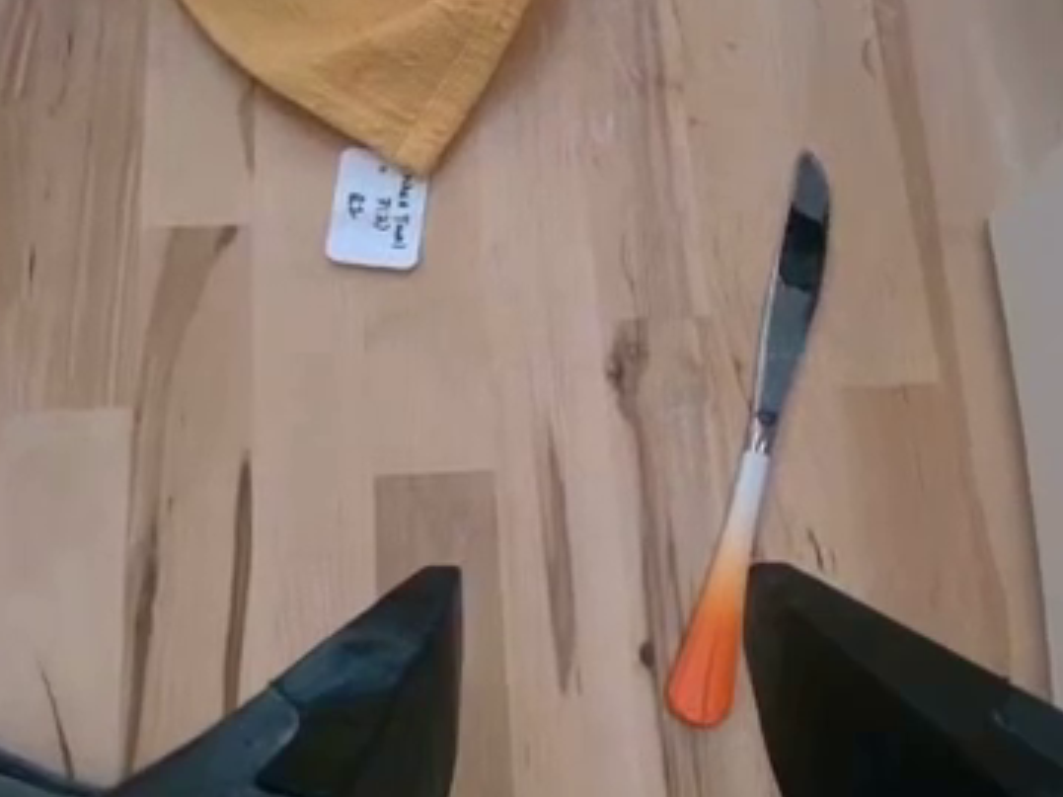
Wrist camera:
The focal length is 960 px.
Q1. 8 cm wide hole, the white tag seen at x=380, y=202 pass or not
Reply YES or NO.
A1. YES

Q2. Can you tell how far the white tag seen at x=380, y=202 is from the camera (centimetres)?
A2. I'd say 37.4 cm.

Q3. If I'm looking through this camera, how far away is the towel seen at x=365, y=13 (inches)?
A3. About 15.0 in.

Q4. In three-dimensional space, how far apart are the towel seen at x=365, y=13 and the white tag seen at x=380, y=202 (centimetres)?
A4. That's roughly 7.9 cm.

